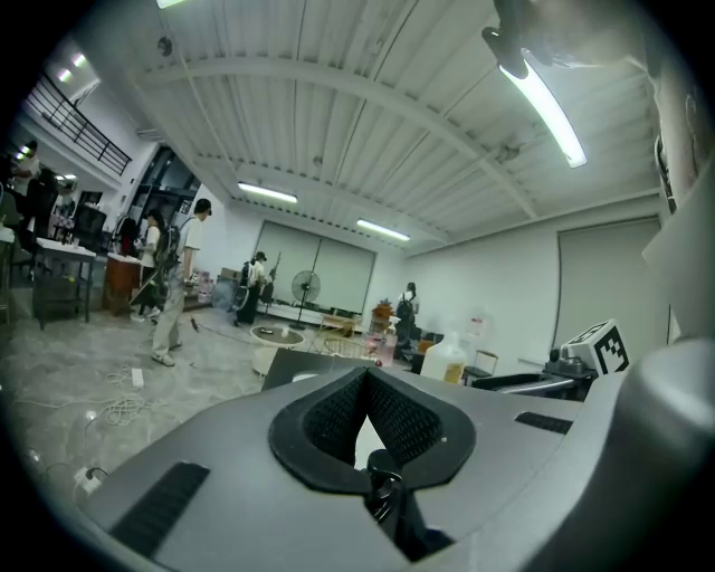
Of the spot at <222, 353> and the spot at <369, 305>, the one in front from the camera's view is the spot at <222, 353>.
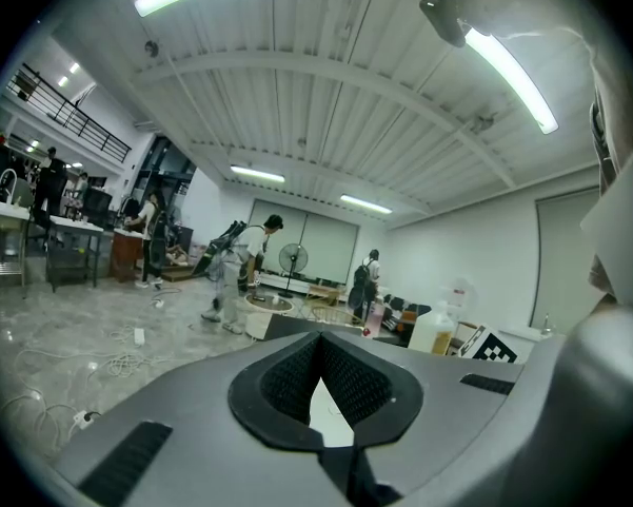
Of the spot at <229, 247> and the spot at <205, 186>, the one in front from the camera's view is the spot at <229, 247>.
